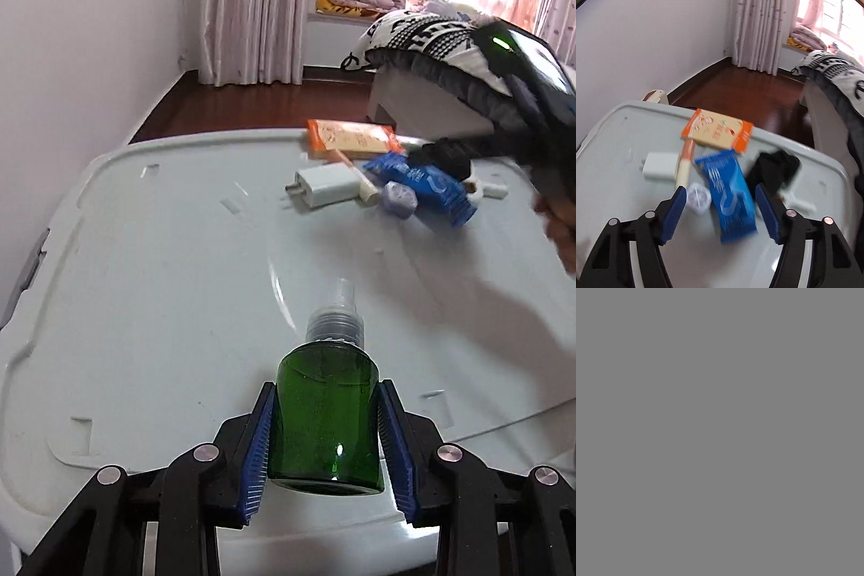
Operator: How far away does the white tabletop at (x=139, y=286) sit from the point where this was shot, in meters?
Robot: About 0.235 metres from the camera.
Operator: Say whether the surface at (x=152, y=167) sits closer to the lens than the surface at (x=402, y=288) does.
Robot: no
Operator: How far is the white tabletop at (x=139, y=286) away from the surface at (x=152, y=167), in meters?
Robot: Roughly 0.175 metres.
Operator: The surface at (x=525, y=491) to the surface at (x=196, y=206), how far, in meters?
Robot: roughly 0.307 metres
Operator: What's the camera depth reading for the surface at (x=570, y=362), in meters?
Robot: Somewhere near 0.195 metres.
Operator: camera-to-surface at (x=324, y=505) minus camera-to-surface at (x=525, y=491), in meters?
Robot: Around 0.091 metres, I think.
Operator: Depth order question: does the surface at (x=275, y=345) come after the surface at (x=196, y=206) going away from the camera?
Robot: no
